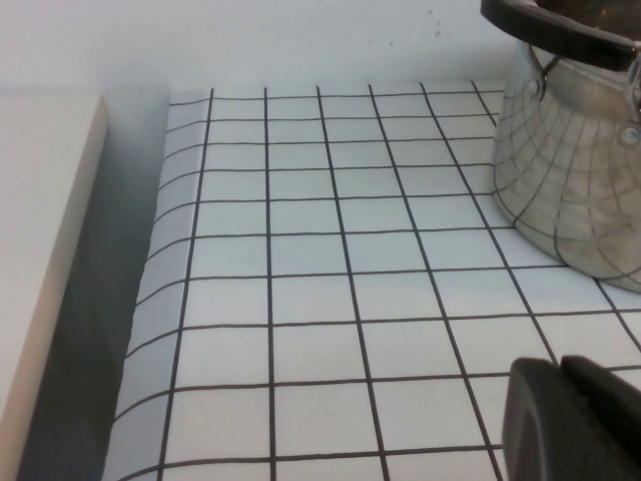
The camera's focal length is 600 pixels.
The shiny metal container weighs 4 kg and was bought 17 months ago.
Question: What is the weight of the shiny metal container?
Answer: 4 kg

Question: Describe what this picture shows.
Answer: A white surface with a black grid holds a shiny metal container with a dark rim at the upper right, with a pale raised edge on the left and a dark gripper part at the lower right.

Question: dist the point at (40, 252) to the spot at pixel (190, 412) in cm?
Answer: 17 centimetres

Question: Who's farther from the camera here, the spot at pixel (465, 114) or the spot at pixel (190, 412)?
Answer: the spot at pixel (465, 114)

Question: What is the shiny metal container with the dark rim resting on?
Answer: It is resting on a white surface marked with a grid of black lines.

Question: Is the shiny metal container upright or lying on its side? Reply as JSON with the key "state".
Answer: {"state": "upright"}

Question: Which sits further from the lens, the spot at pixel (206, 321) or the spot at pixel (101, 49)?
Answer: the spot at pixel (101, 49)

Question: Which of the spot at pixel (486, 435) and the point at (40, 252) is the camera farther from?
Answer: the point at (40, 252)

